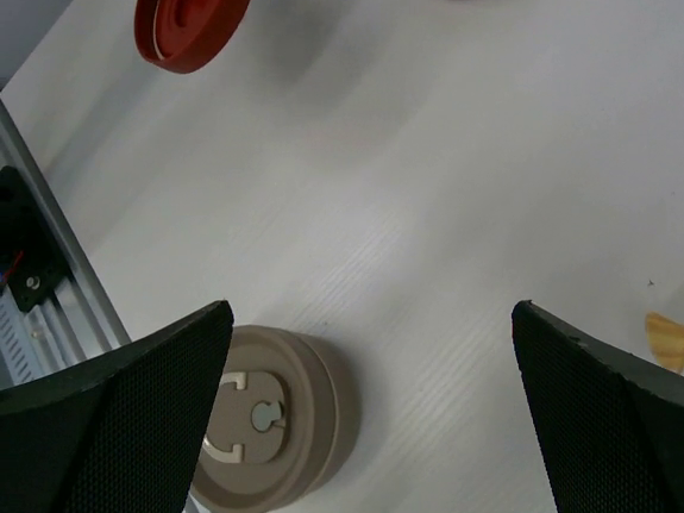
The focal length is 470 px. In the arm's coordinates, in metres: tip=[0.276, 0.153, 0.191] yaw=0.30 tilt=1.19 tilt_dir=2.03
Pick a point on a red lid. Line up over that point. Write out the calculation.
Red lid: at (183, 26)
Going straight down, the gripper lands at: (471, 350)
Error right in the image ≈ -0.170 m
Error up in the image ≈ 0.219 m
Image right, in the arm's axes = (cos(yaw), sin(yaw)) = (cos(0.30), sin(0.30)) = (0.955, 0.296)
Image up, in the arm's axes = (-sin(yaw), cos(yaw)) = (-0.296, 0.955)
Move = error right × image right + error up × image up = -0.170 × (0.955, 0.296) + 0.219 × (-0.296, 0.955) = (-0.227, 0.159) m
Target = tip + move = (0.276, 0.153) + (-0.227, 0.159) = (0.049, 0.312) m
Distance to move = √((-0.227)² + 0.159²) = 0.277 m
Lined up already (within 0.02 m)? 0.277 ≥ 0.02, so no
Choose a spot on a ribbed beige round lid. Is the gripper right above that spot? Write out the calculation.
Ribbed beige round lid: at (283, 423)
Going straight down, the gripper lands at: (471, 350)
Error right in the image ≈ -0.103 m
Error up in the image ≈ -0.045 m
Image right, in the arm's axes = (cos(yaw), sin(yaw)) = (cos(0.30), sin(0.30)) = (0.955, 0.296)
Image up, in the arm's axes = (-sin(yaw), cos(yaw)) = (-0.296, 0.955)
Move = error right × image right + error up × image up = -0.103 × (0.955, 0.296) + (-0.045) × (-0.296, 0.955) = (-0.085, -0.073) m
Target = tip + move = (0.276, 0.153) + (-0.085, -0.073) = (0.191, 0.080) m
Distance to move = √((-0.085)² + (-0.073)²) = 0.112 m
Lined up (within 0.02 m)? 0.112 ≥ 0.02, so no
